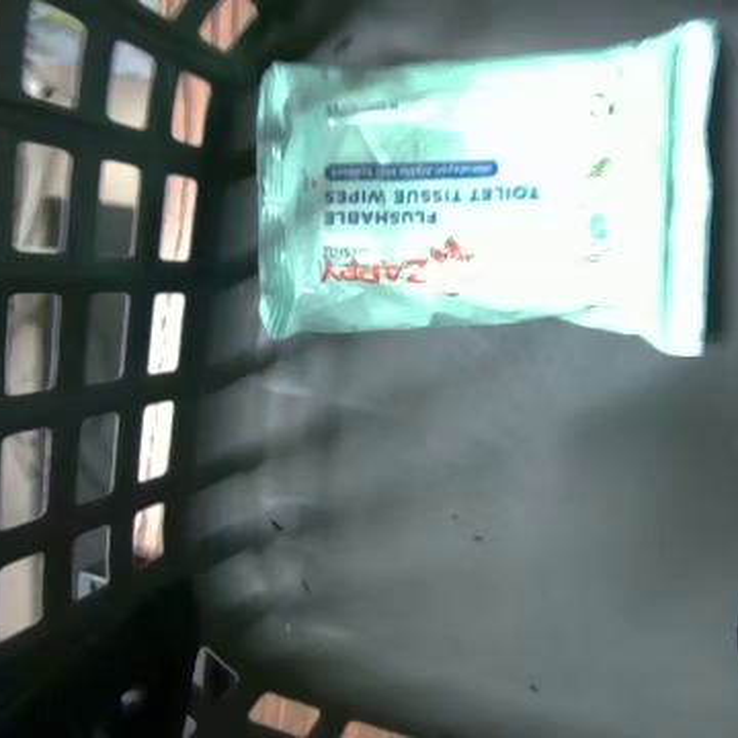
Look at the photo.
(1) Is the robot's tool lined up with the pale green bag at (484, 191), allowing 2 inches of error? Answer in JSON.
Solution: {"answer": true}
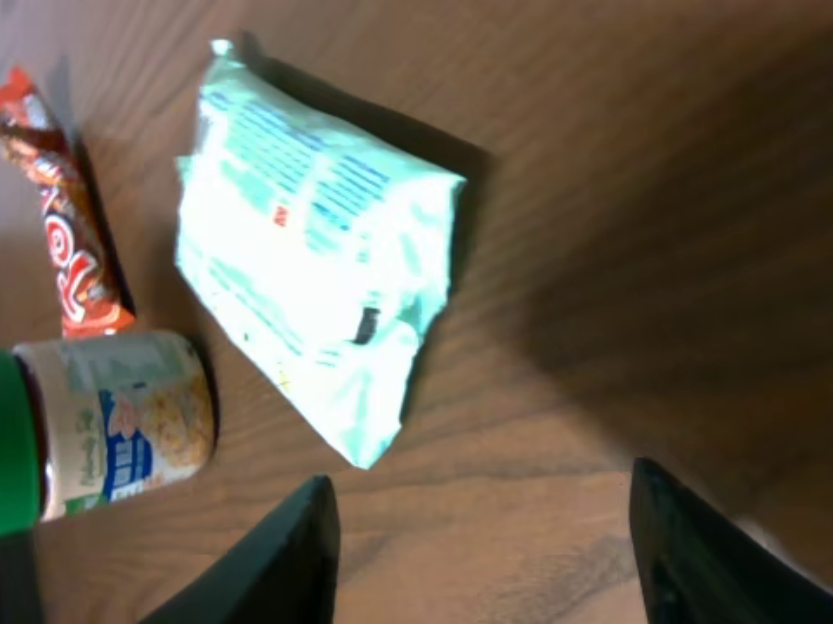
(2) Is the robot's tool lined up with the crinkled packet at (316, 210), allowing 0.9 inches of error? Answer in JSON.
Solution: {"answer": false}
